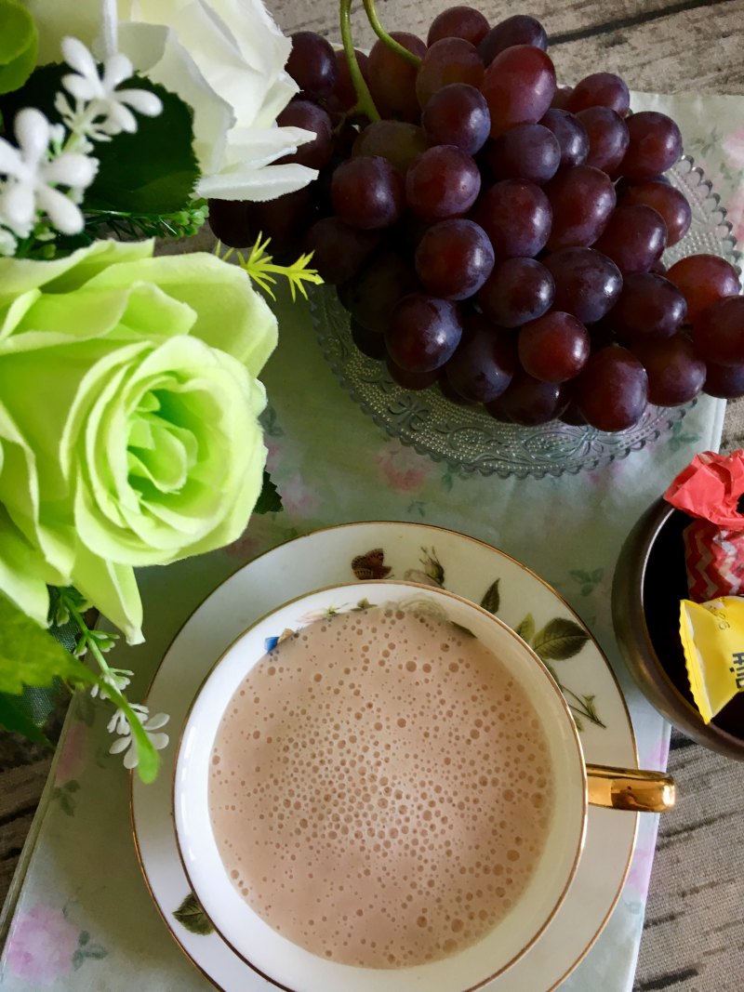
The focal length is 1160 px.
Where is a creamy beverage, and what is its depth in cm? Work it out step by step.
Position in the image: (381, 788)
Edges: (372, 607), (390, 967)
Size in pixels = √((390 - 372)² + (967 - 607)²) = 360 px
Actual size ≈ 9.4 cm
Depth = focal length · actual size / size in pixels = 1160 · 9.4 / 360 = 30.3 cm
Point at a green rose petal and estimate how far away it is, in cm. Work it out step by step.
Position in the image: (217, 308)
Edges: (115, 266), (276, 341)
Size in pixels = √((276 - 115)² + (341 - 266)²) = 178 px
Actual size ≈ 3.1 cm
Depth = focal length · actual size / size in pixels = 1160 · 3.1 / 178 = 20.2 cm
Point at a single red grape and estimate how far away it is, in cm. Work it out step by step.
Position in the image: (518, 86)
Edges: (496, 137), (535, 46)
Size in pixels = √((535 - 496)² + (137 - 46)²) = 99 px
Actual size ≈ 2.3 cm
Depth = focal length · actual size / size in pixels = 1160 · 2.3 / 99 = 26.9 cm
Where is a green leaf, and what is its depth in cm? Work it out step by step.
Position in the image: (148, 161)
Edges: (120, 209), (181, 100)
Size in pixels = √((181 - 120)² + (209 - 100)²) = 125 px
Actual size ≈ 2.2 cm
Depth = focal length · actual size / size in pixels = 1160 · 2.2 / 125 = 20.4 cm
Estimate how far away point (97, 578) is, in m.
0.20
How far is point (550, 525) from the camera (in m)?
0.33
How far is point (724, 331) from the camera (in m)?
0.28
